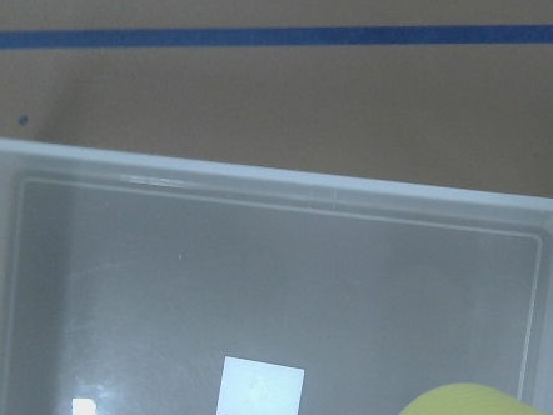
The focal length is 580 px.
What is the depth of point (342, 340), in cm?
31.8
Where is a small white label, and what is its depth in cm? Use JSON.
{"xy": [262, 389], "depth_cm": 32.1}
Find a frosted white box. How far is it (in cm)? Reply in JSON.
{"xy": [323, 220], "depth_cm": 31.4}
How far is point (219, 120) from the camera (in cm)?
31.5
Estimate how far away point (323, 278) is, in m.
0.317
